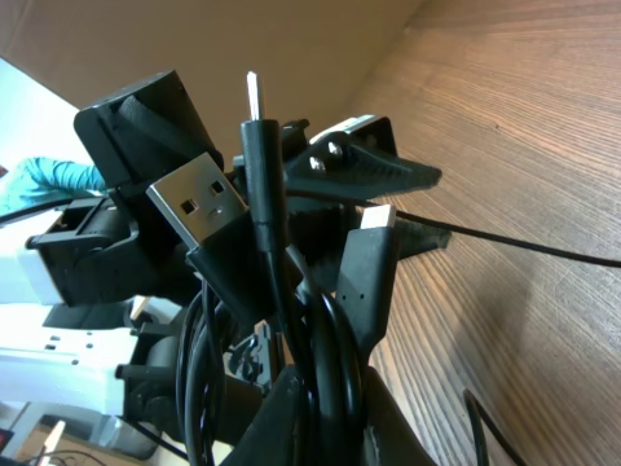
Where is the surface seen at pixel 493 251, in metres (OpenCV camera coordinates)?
(0.149, 0.015, 0.331)

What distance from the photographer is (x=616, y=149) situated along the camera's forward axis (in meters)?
0.28

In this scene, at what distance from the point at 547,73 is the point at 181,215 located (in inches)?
16.14

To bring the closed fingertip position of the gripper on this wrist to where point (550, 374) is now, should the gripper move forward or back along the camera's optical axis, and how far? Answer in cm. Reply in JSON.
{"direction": "forward", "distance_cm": 15.1}

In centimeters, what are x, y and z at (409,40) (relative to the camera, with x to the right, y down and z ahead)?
(17.7, -34.3, 73.6)

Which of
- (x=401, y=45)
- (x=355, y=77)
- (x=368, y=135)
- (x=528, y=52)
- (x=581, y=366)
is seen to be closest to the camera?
(x=581, y=366)

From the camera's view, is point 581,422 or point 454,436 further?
point 454,436

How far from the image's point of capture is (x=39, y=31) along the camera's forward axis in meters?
0.75

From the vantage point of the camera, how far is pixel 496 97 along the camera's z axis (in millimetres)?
435

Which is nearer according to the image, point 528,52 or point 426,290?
point 426,290

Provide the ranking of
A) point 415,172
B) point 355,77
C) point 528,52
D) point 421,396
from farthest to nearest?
point 355,77
point 528,52
point 421,396
point 415,172

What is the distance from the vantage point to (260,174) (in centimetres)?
8.9

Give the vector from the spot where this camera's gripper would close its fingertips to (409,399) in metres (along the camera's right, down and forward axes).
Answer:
(0.073, 0.096, 0.231)

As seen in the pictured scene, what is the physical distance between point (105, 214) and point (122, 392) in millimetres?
153

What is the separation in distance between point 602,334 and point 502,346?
64 mm

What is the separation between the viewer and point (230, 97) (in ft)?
2.69

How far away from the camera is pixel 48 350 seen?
0.35m

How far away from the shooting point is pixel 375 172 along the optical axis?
214 mm

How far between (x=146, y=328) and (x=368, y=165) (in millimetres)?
291

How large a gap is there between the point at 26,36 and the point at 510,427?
0.92 meters

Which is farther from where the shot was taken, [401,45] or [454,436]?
[401,45]

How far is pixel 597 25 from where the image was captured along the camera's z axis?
0.36 m

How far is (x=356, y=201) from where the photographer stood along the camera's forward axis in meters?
0.21

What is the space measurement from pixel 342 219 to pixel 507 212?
0.537 ft

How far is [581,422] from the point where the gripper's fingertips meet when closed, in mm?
200

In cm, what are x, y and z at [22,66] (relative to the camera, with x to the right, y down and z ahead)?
(-51.3, -29.8, 77.4)

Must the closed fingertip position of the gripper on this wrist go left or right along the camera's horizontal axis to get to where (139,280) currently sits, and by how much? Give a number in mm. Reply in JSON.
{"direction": "left", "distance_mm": 121}
